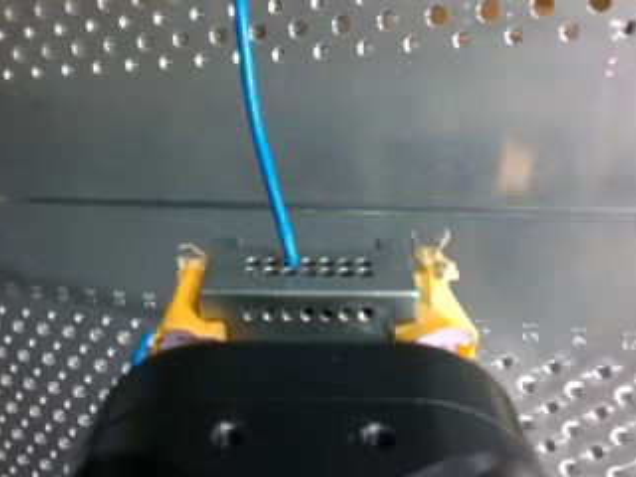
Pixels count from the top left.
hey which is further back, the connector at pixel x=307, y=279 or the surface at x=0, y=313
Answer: The surface at x=0, y=313
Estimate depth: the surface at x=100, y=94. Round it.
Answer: 33 centimetres
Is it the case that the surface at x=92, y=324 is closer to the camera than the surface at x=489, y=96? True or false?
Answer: False
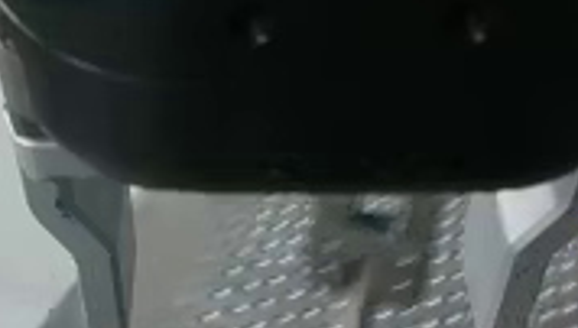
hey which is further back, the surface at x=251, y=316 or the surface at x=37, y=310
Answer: The surface at x=37, y=310
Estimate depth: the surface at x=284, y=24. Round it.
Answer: 8 centimetres
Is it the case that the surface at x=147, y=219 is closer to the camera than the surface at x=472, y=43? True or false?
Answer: False
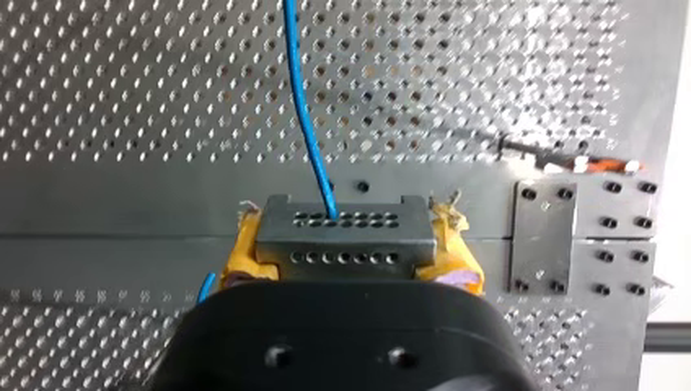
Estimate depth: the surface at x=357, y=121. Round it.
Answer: 43 centimetres
